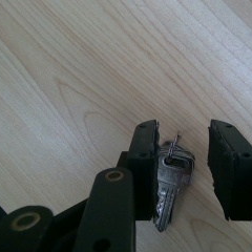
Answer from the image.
Give me the range from the camera to the small silver key at <170, 192>. I need it in meters.
0.14

For this photo, is the spot at <182, 17> or the spot at <44, 46> closer to the camera?
spot at <182, 17>

distance camera the spot at <59, 110>
I need it in meters.
0.17

In this photo, does the spot at <109, 37> lie less than 0.3 meters from the point the shot was taken from? (yes/no)
yes

depth check: the spot at <228, 58> beyond the spot at <92, 82>? (yes/no)
no

Find the distance between the spot at <148, 46> and the camera. I need it in meters.
0.14

